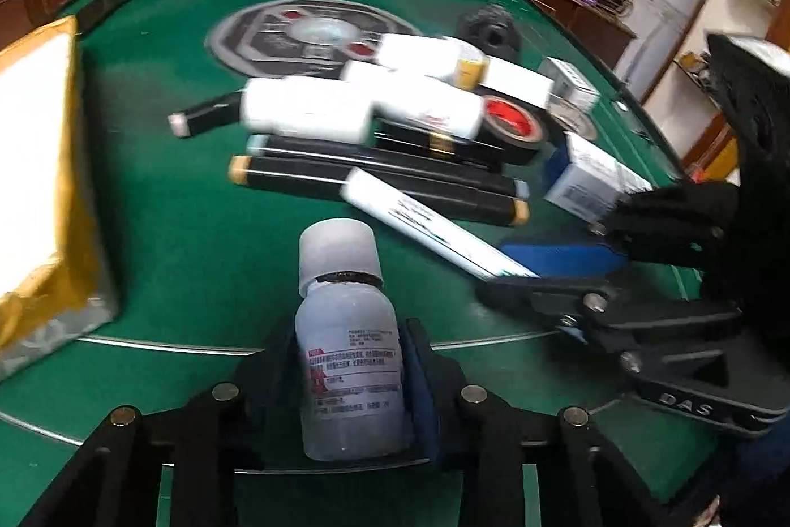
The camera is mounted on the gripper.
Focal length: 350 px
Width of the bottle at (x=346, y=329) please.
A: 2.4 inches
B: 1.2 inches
B

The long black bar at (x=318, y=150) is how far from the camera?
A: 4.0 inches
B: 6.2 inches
B

